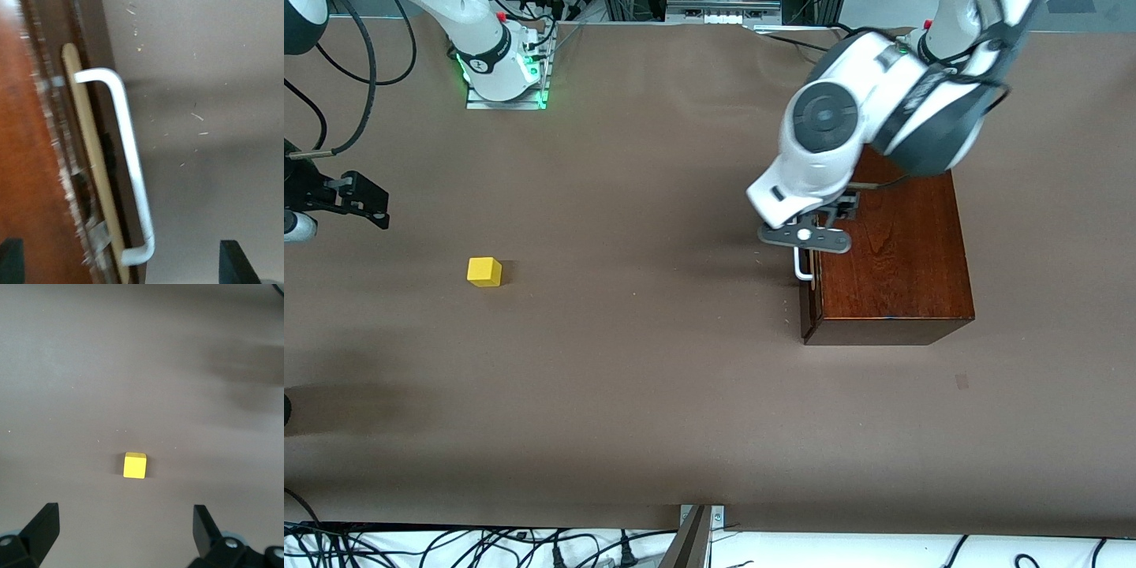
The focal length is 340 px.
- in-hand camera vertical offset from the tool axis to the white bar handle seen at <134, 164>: 3 cm up
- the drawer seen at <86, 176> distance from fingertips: 7 cm
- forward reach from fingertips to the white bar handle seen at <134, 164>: 9 cm
